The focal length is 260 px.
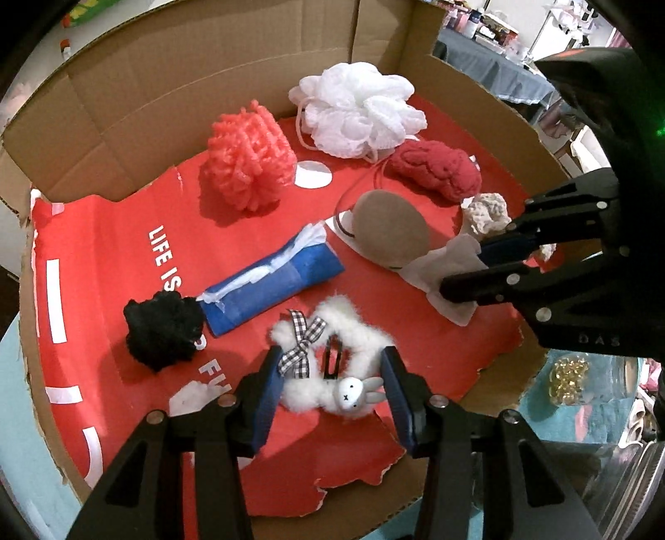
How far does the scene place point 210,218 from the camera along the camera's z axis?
0.492 ft

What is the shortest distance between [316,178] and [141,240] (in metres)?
0.135

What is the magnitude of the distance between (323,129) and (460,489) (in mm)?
193

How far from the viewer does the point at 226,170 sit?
0.373 feet

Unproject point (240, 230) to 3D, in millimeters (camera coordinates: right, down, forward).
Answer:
(-58, -36, 149)

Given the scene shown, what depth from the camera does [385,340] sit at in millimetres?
124

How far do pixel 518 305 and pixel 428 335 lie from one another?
2.25 inches

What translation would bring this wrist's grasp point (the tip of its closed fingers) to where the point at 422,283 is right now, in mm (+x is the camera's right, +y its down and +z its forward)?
(53, -38, 15)

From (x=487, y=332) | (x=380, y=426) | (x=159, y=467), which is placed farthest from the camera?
(x=487, y=332)

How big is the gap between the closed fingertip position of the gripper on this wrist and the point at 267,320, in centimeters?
3.9

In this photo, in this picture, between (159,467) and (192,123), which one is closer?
(159,467)

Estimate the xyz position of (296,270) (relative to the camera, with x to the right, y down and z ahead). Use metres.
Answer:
(-0.018, -0.009, 0.123)

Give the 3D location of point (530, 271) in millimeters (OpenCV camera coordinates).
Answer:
(92, -8, 93)

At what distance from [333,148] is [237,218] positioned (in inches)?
3.17

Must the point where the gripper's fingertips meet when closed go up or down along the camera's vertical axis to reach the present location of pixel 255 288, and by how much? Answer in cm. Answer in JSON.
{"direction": "up", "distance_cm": 3.5}

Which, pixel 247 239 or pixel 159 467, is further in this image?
pixel 247 239

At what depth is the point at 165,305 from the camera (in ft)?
0.338

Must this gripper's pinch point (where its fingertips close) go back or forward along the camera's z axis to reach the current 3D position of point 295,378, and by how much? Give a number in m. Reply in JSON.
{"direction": "back", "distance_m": 0.020}

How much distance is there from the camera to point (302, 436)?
0.113 metres

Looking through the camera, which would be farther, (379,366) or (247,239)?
(247,239)

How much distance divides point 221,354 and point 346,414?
0.236 ft

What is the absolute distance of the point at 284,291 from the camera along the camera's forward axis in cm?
12.4

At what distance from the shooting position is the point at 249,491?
95 millimetres

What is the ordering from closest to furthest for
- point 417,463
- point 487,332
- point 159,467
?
point 159,467 < point 417,463 < point 487,332

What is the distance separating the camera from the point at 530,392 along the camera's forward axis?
13.6 cm

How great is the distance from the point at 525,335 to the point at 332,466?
0.139 metres

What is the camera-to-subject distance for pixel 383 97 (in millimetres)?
139
